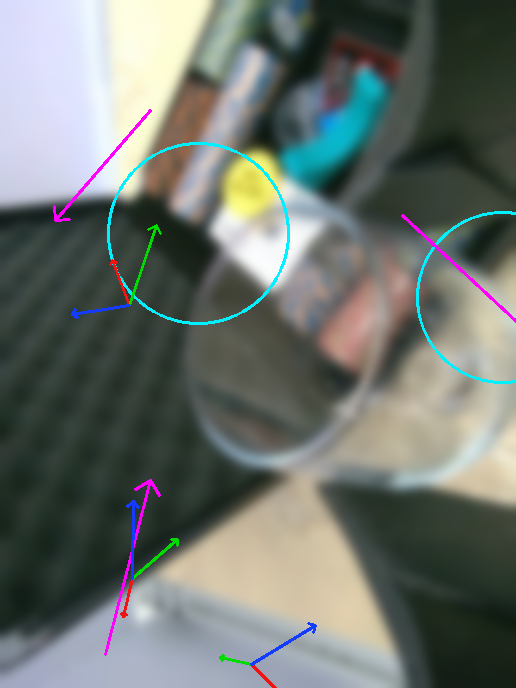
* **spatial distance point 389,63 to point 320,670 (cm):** 45.4
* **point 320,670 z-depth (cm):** 33.7
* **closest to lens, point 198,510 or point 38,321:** point 198,510
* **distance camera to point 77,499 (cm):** 19.5
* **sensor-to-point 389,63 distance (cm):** 26.6
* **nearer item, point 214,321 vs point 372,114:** point 214,321
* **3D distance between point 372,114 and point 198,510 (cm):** 24.4
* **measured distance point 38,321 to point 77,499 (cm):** 12.9
